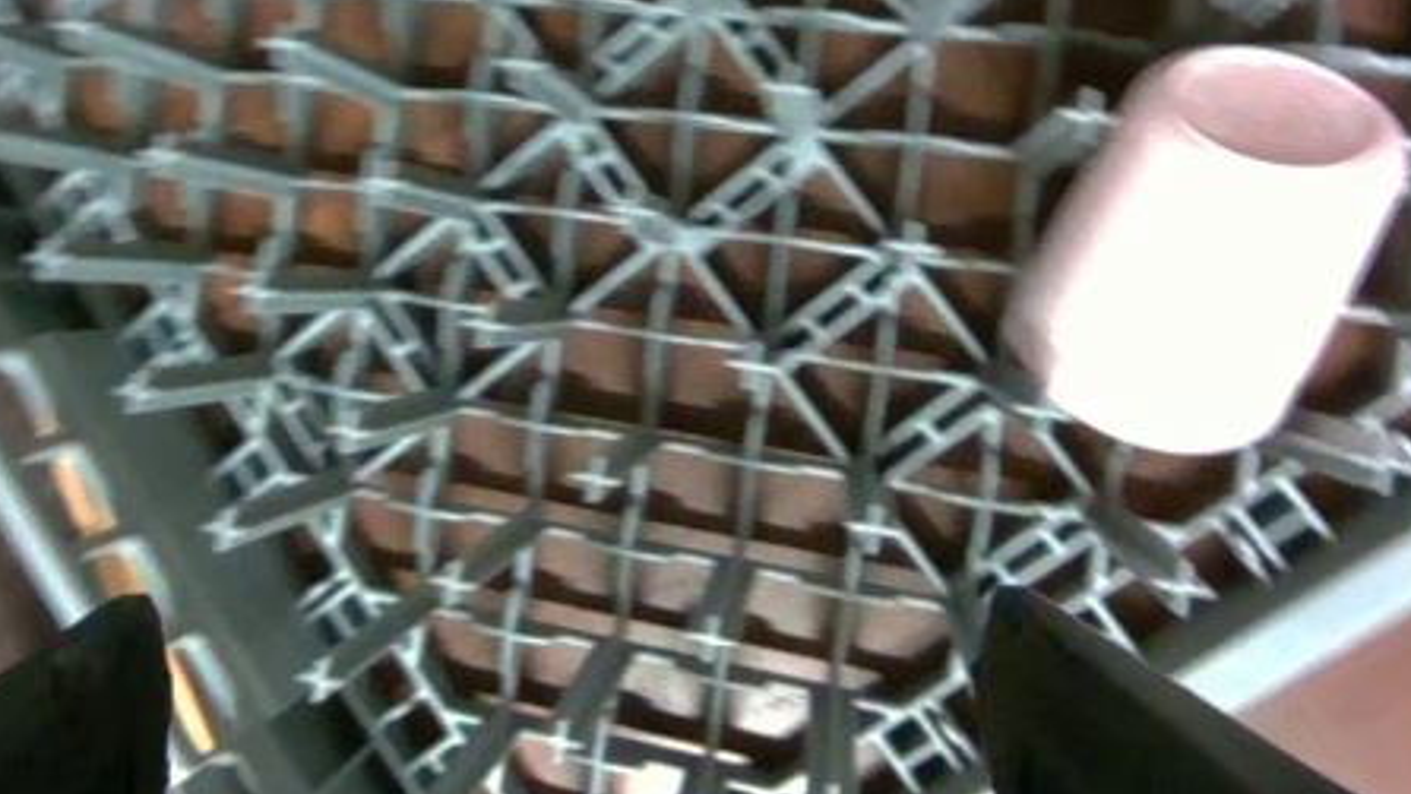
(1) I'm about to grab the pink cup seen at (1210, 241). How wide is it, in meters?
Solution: 0.070 m
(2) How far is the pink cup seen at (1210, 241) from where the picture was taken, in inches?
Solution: 9.5 in
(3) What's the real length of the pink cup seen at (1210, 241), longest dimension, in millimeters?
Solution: 102 mm
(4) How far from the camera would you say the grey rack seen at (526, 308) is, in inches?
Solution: 14.4 in
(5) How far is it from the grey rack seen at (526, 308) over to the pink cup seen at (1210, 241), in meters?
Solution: 0.210 m
